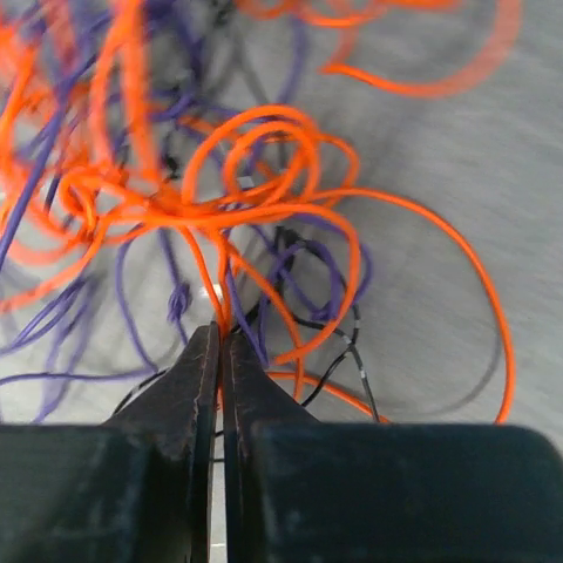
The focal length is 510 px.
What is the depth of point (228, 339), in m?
0.133
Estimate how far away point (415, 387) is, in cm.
14.6
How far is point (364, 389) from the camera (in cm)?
15.0
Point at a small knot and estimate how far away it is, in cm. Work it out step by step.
Position in the image: (181, 298)
Edges: (178, 320), (181, 281)
Size in pixels = sqrt((181 - 178)**2 + (320 - 281)**2) = 39 px
Real size ~ 1.3 cm
Distance from the camera = focal length * real size / size in pixels = 510 * 1.3 / 39 = 17.0 cm
